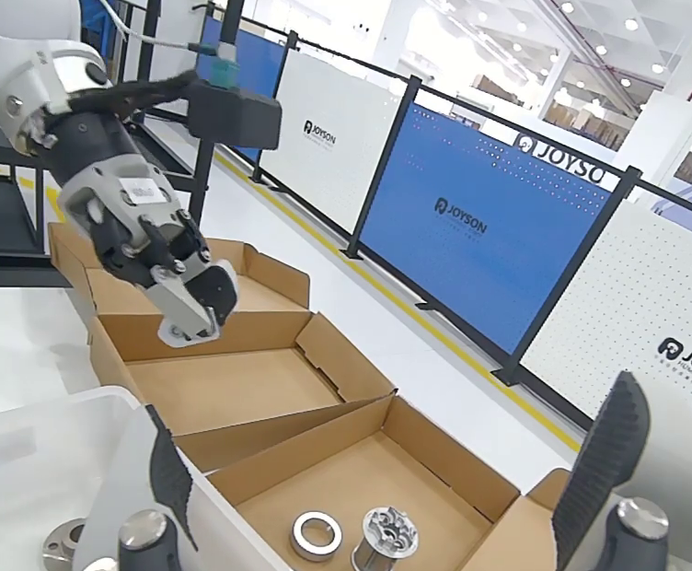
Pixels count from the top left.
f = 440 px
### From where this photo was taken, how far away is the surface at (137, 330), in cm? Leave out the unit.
56.5

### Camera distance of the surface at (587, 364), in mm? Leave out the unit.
1708

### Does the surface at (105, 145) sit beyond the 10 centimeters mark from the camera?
Yes

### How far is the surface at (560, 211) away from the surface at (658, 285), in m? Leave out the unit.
0.516

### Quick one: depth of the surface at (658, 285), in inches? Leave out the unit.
60.3

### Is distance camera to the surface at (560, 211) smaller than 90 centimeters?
No

